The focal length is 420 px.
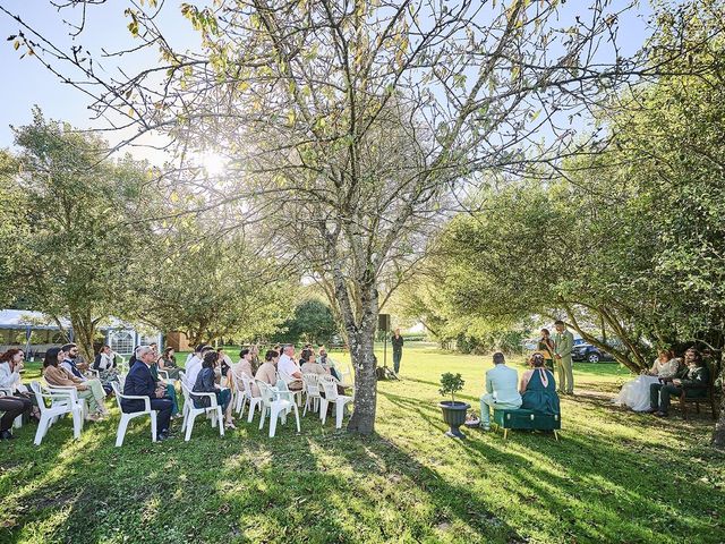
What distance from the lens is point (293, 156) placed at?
25.3 ft

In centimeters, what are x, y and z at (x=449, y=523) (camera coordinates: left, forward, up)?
(-85, 410, -246)

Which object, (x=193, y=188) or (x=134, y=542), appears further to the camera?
(x=193, y=188)

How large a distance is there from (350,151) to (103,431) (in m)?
6.54

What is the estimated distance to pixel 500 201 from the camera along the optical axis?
10.3 metres

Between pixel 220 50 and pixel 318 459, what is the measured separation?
511cm

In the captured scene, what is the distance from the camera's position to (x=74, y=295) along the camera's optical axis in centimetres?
1234

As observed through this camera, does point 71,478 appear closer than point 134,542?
No

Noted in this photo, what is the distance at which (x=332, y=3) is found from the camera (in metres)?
4.45

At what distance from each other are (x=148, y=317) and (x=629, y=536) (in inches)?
616

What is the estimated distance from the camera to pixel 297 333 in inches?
1398

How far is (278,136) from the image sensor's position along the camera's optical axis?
22.2ft

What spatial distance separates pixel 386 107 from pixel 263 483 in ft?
18.8

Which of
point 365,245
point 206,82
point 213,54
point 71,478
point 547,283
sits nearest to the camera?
point 213,54

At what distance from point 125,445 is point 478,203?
34.1 feet

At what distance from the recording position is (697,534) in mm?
3996

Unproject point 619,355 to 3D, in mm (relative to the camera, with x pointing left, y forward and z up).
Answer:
(-8018, 13055, -2602)

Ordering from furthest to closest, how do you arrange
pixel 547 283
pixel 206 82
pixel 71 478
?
pixel 547 283 > pixel 71 478 > pixel 206 82

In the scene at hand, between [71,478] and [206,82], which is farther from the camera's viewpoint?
[71,478]

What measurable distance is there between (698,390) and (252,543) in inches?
385

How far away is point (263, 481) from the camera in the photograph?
5.05m

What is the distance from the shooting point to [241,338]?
18.1 meters

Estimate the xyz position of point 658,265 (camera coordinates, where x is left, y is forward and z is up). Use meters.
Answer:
(-4.55, 6.42, 0.10)
